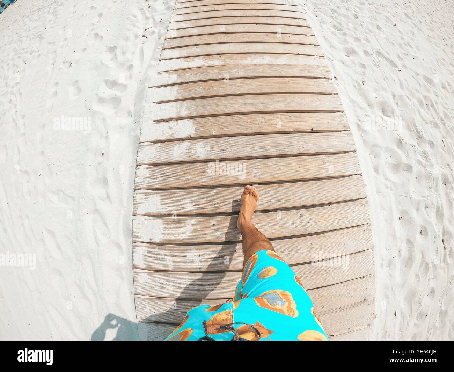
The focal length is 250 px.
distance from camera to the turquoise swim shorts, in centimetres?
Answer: 65.0 cm
